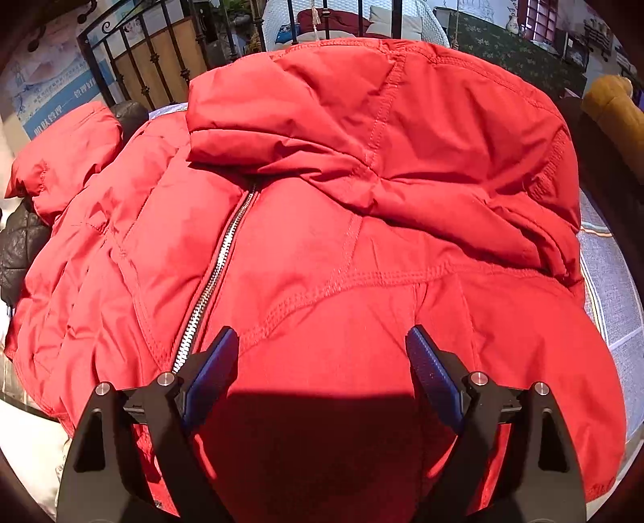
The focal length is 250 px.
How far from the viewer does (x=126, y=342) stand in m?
0.107

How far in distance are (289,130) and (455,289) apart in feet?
0.527

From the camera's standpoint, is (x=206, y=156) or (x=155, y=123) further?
(x=155, y=123)

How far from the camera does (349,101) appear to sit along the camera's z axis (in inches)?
6.49

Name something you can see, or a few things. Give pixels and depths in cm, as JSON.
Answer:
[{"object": "hood", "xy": [382, 120], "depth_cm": 16.7}, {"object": "big red puffer jacket", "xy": [322, 241], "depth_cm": 14.7}, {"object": "silver zipper", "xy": [213, 281], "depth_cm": 15.1}]

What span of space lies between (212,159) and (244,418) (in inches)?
7.75

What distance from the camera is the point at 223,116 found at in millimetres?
171

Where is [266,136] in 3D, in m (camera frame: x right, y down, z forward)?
(-0.042, -0.096, 0.172)

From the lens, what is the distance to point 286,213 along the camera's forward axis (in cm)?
16.1

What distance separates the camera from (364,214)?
0.163 m

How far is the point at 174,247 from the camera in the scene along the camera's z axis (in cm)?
15.1

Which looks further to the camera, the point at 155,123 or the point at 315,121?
the point at 155,123

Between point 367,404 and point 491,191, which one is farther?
point 491,191

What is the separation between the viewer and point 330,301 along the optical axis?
4.91 inches

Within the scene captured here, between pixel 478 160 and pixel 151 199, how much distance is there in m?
0.274

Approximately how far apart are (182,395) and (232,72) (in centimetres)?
24.6

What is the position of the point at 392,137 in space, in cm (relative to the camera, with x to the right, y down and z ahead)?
(5.6, -9.6, 17.0)

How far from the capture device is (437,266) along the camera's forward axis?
138 mm
